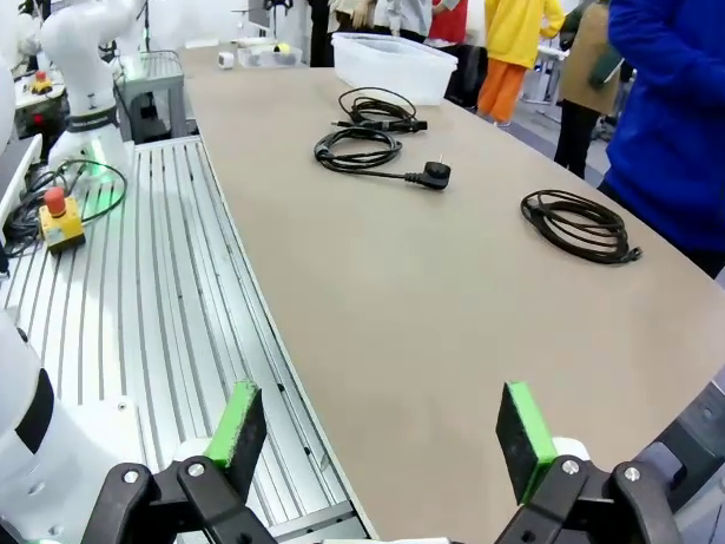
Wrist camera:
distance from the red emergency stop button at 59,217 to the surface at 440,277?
roughly 628 millimetres
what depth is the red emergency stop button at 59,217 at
Around 590 millimetres.
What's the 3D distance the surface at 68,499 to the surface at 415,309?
Around 329 millimetres, point to point.
